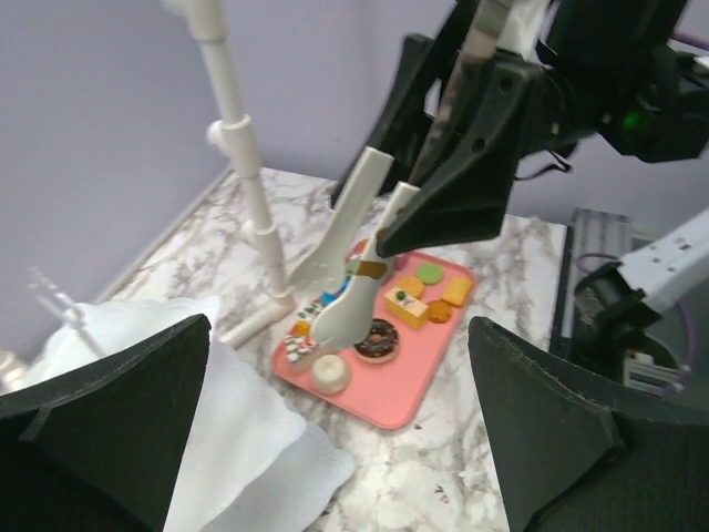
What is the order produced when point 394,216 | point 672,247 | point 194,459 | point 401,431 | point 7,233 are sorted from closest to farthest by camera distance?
point 394,216
point 194,459
point 672,247
point 401,431
point 7,233

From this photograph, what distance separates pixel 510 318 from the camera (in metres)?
0.66

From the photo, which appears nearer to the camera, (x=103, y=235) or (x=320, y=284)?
(x=320, y=284)

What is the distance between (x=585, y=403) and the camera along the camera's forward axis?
0.08m

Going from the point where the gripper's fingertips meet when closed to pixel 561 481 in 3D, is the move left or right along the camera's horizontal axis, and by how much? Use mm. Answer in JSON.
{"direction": "right", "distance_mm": 46}

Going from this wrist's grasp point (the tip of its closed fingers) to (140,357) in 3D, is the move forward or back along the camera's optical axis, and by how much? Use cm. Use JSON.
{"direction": "back", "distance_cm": 4.5}

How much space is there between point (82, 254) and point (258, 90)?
0.46 metres

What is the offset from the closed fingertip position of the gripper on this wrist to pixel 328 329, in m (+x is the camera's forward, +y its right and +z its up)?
(0.139, -0.013, -0.020)

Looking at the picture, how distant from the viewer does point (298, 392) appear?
1.980 feet

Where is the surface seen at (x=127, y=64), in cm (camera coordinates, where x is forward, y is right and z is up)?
(70.6, -37.9, 34.0)

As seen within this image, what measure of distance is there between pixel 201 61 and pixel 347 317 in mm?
779

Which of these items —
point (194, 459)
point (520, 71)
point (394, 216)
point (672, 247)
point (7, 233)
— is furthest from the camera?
point (7, 233)

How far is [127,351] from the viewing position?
0.11 metres

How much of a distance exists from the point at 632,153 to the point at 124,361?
0.34m

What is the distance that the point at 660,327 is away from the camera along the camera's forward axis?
2.068 ft

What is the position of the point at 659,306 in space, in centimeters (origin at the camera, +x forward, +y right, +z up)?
(48.9, 34.3, -4.0)

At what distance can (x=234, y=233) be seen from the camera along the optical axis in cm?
84.1

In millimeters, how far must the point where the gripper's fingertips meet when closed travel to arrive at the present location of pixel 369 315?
141

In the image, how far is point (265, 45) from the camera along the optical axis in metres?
0.81

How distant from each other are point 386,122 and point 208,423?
344mm

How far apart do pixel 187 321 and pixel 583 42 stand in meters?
0.28

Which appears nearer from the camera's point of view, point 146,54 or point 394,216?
point 394,216

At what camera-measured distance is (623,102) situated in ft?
0.97

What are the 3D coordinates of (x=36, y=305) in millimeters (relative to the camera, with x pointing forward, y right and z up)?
(659, -494, -52)

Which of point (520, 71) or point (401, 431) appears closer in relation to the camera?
point (520, 71)

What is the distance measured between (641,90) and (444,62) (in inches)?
5.40

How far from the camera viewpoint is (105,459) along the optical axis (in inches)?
3.44
